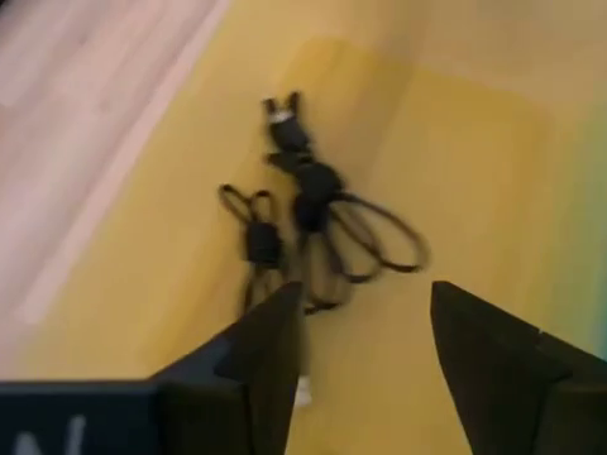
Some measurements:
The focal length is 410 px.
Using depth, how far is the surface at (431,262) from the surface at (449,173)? Somewhere around 0.054 m.
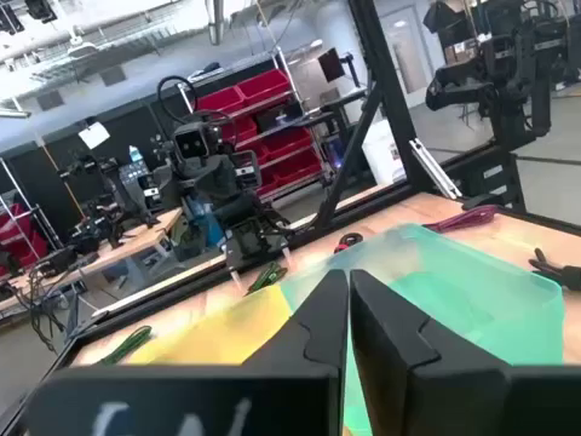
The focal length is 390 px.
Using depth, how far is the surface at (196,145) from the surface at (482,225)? Somewhere around 0.442 m.
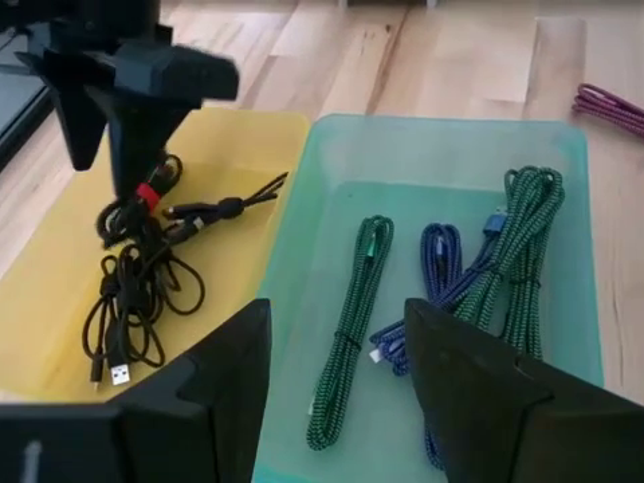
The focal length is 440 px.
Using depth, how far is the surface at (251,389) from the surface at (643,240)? Somewhere around 0.340 m.
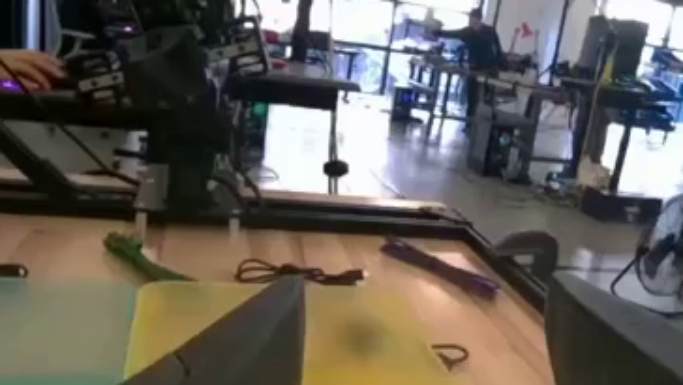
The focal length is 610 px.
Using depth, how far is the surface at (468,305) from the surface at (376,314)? Somewhere around 0.112 m.
